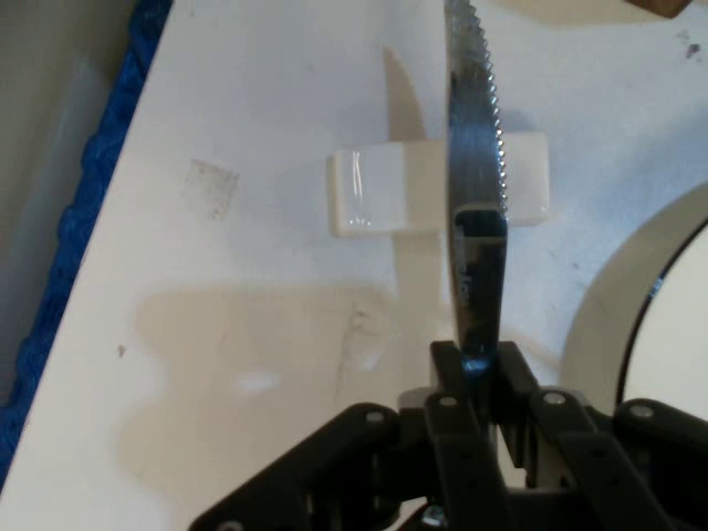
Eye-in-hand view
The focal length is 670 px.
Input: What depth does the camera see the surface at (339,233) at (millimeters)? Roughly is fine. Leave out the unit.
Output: 243
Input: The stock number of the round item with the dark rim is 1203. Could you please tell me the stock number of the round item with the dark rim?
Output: The stock number of the round item with the dark rim is 1203.
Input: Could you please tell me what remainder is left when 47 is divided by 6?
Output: A remainder of 5
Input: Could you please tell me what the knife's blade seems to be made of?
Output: The knife's blade seems to be made of shiny metal.
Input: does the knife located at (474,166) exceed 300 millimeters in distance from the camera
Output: no
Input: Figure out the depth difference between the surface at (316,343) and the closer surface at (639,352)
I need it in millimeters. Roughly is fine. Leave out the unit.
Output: 34
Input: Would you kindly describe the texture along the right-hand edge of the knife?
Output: The right-hand edge of the knife is serrated, with a row of small teeth.
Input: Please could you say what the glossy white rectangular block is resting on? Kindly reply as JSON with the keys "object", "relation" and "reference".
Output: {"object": "glossy white rectangular block", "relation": "on", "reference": "white surface"}
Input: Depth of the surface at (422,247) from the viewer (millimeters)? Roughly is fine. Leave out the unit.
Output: 247
